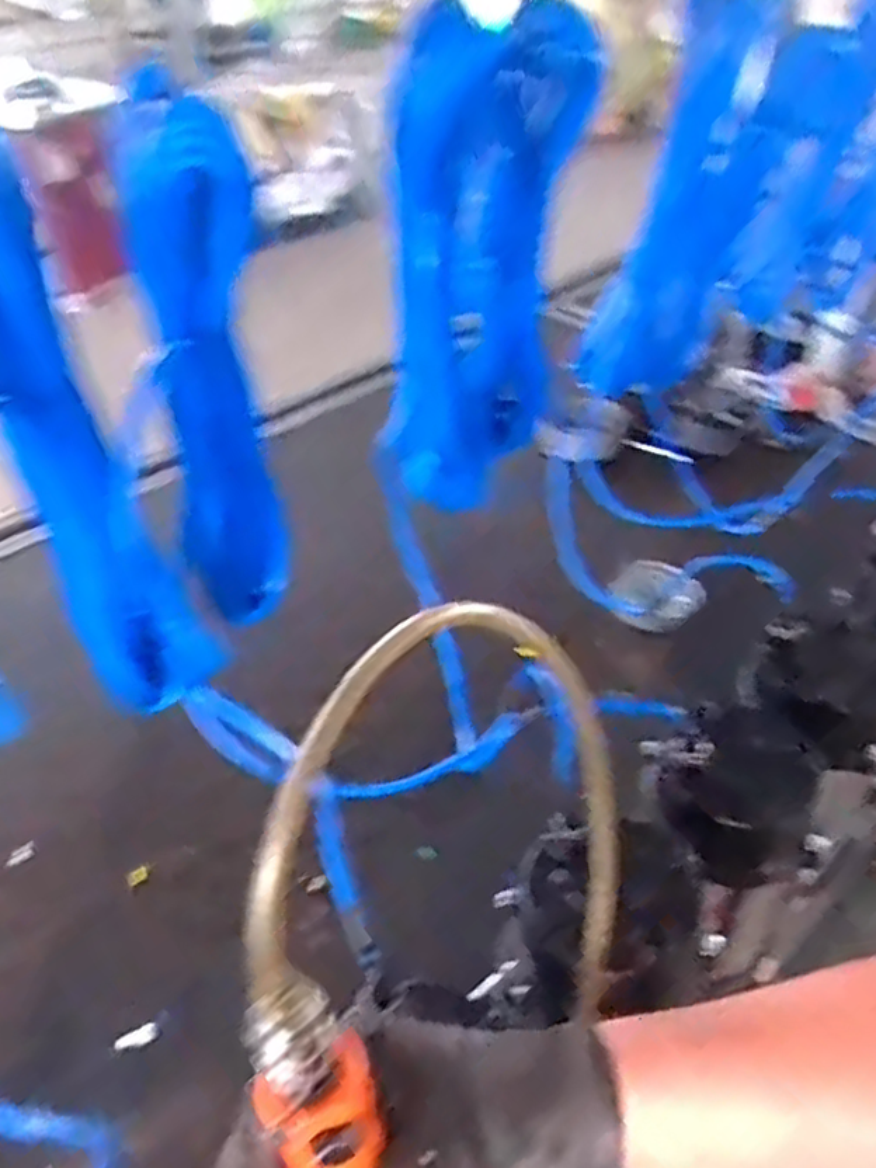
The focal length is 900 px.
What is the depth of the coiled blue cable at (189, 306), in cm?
54.8
